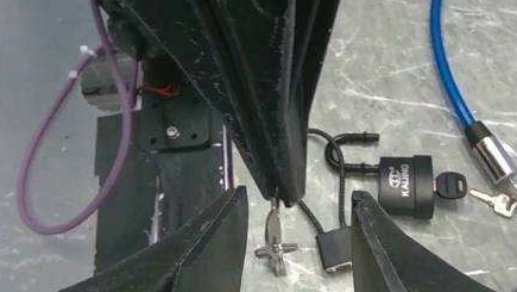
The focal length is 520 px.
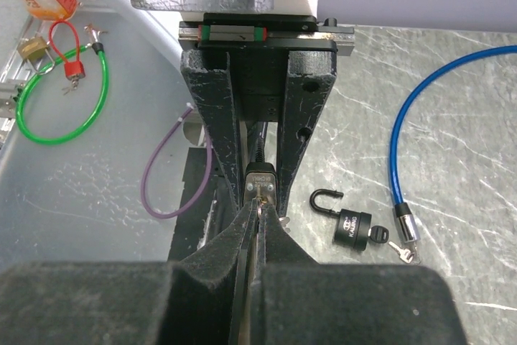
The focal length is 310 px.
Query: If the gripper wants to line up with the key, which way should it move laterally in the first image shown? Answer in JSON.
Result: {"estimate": "right"}
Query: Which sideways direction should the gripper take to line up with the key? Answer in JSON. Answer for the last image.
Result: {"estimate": "right"}
